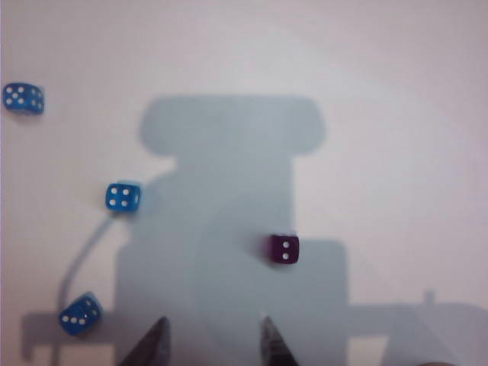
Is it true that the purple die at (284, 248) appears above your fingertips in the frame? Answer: Yep
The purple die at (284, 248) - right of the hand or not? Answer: Yep
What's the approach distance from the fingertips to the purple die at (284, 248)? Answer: Approximately 4.9 cm
